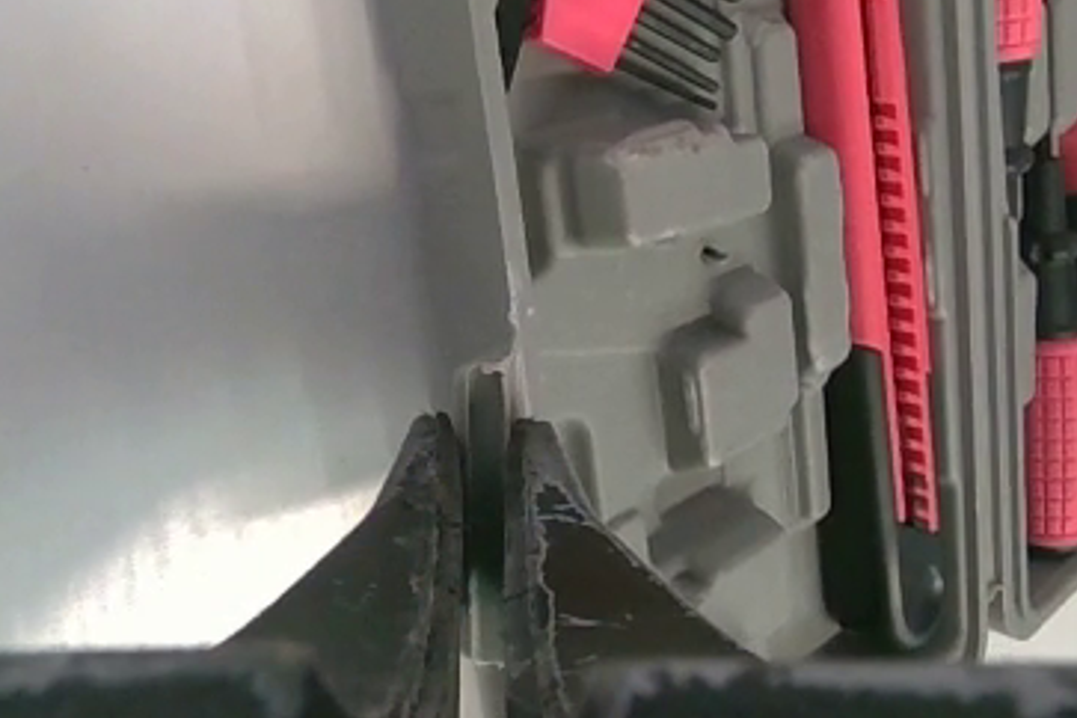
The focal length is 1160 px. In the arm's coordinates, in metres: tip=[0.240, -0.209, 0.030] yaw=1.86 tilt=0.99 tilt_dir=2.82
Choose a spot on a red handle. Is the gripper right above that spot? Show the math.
Red handle: at (1060, 419)
Where the gripper would land: (386, 427)
Error right in the image: about 0.173 m
Error up in the image: about -0.022 m
Image right, in the arm's axes = (cos(yaw), sin(yaw)) = (cos(1.86), sin(1.86)) = (-0.285, 0.958)
Image up, in the arm's axes = (-sin(yaw), cos(yaw)) = (-0.958, -0.285)
Move = error right * image right + error up * image up = 0.173 * (-0.285, 0.958) + (-0.022) * (-0.958, -0.285) = (-0.028, 0.172) m
Target = tip + move = (0.240, -0.209) + (-0.028, 0.172) = (0.212, -0.037) m
Distance to move = sqrt((-0.028)^2 + 0.172^2) = 0.174 m
Lined up (within 0.02 m)? 0.174 >= 0.02, so no
